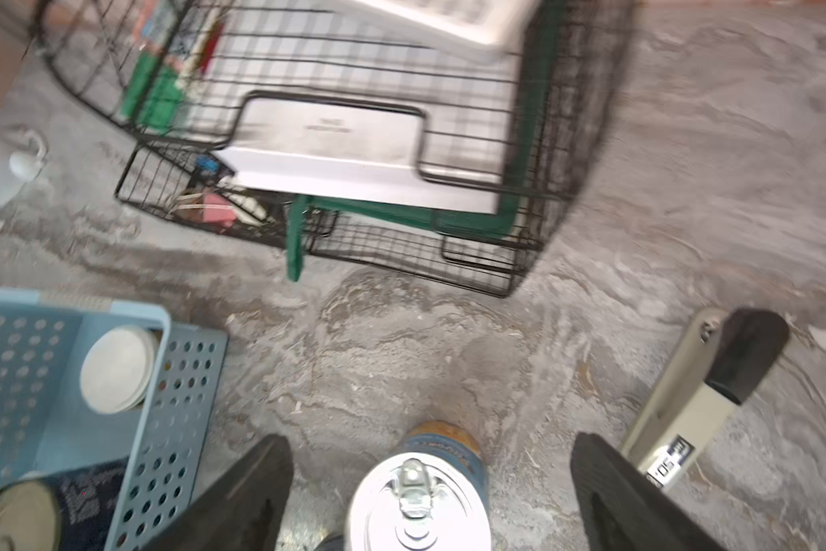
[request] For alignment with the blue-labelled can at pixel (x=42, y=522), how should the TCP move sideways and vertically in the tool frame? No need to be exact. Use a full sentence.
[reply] To aim the arm at the blue-labelled can at pixel (x=42, y=522), jog it 27 cm left and 16 cm down.
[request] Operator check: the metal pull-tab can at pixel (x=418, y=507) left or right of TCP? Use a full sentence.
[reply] The lateral correction needed for the metal pull-tab can at pixel (x=418, y=507) is to the left.
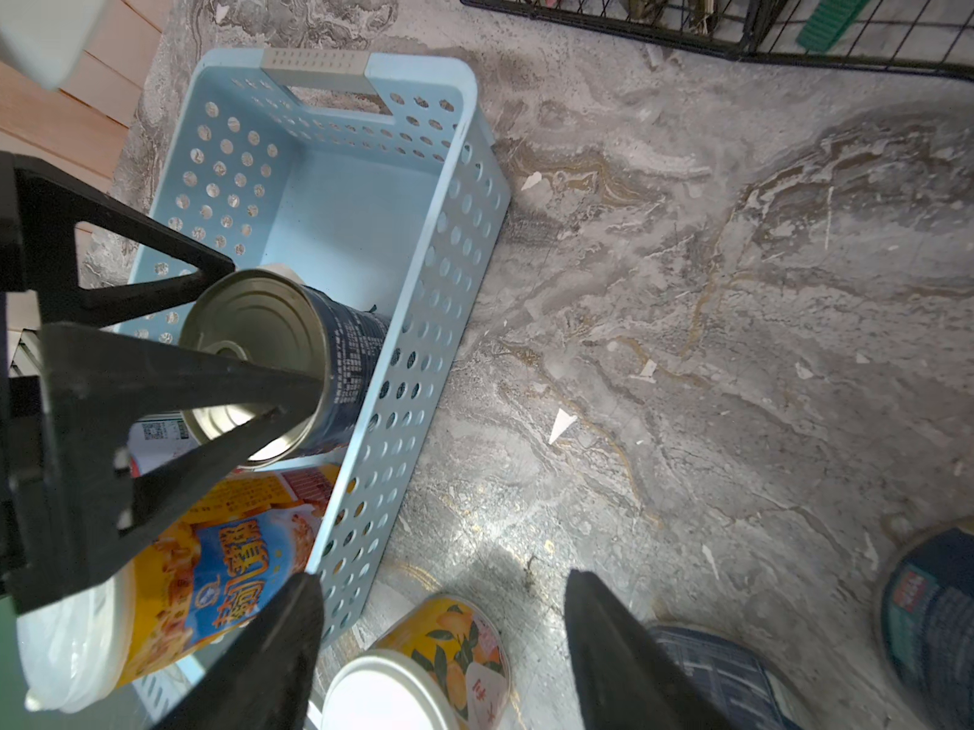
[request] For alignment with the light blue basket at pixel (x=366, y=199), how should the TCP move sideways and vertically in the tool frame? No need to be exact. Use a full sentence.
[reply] To aim the arm at the light blue basket, jog it 6 cm left and 5 cm up.
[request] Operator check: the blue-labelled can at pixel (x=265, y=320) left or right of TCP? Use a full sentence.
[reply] The lateral correction needed for the blue-labelled can at pixel (x=265, y=320) is to the left.
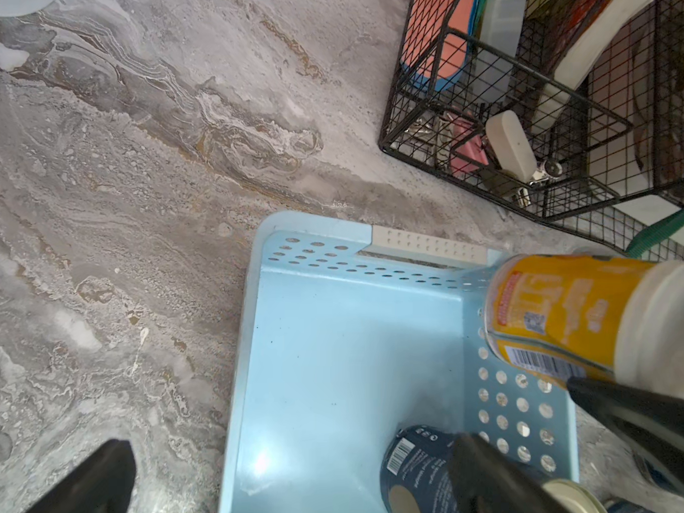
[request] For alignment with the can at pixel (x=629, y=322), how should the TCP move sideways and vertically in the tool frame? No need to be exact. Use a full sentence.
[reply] To aim the arm at the can at pixel (x=629, y=322), jog it 13 cm right and 1 cm up.
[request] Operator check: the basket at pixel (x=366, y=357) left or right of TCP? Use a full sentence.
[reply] The lateral correction needed for the basket at pixel (x=366, y=357) is to the right.
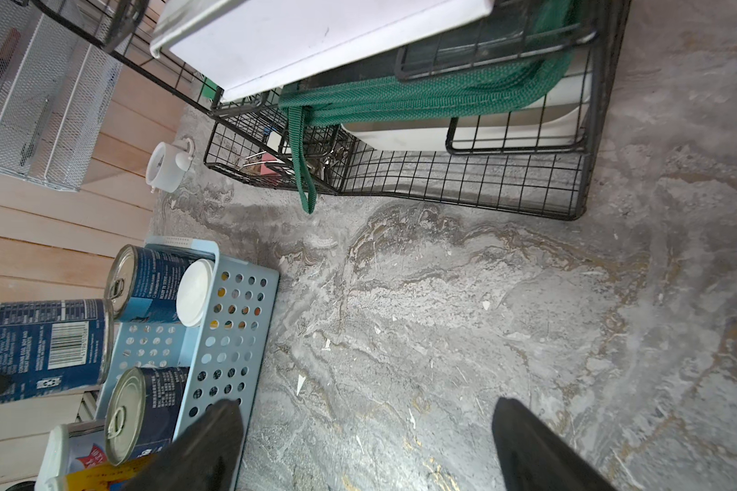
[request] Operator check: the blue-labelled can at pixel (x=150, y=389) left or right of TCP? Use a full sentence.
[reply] The lateral correction needed for the blue-labelled can at pixel (x=150, y=389) is to the left.
